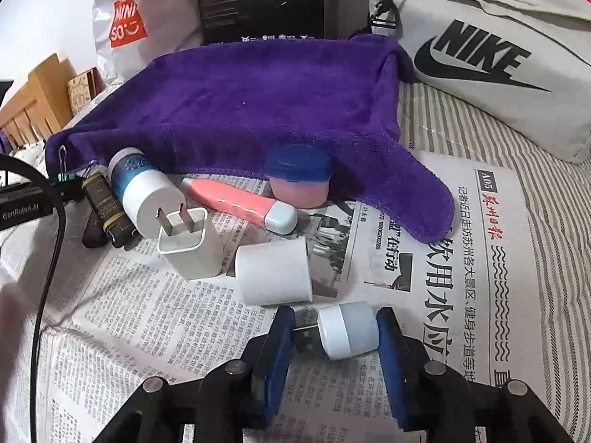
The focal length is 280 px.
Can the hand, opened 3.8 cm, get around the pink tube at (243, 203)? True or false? True
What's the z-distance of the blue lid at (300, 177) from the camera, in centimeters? 14.2 cm
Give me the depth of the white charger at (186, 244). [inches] 4.7 in
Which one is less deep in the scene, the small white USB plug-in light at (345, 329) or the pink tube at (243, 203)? The small white USB plug-in light
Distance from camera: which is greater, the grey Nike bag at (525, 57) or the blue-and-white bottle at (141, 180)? The grey Nike bag
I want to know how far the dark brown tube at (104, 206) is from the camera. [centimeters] 14.5 cm
